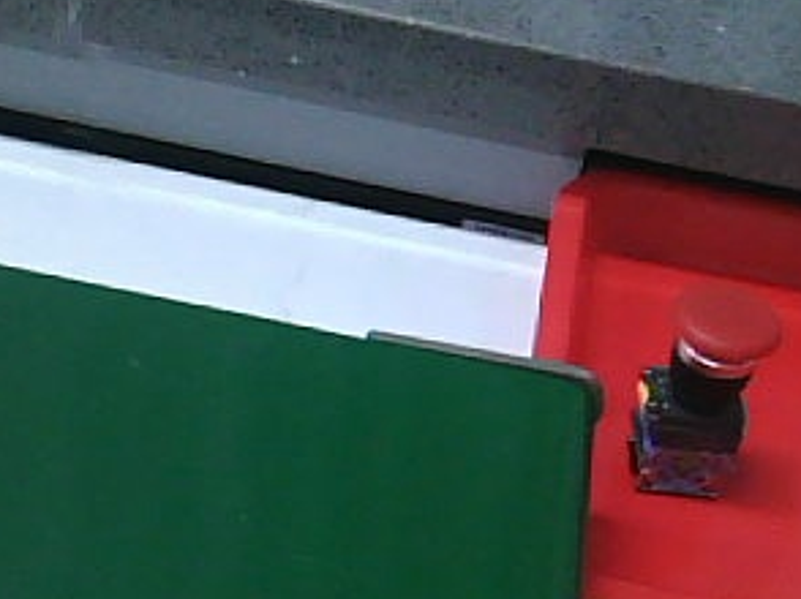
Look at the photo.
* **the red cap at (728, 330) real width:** 1.4 in
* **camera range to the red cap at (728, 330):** 17.9 in
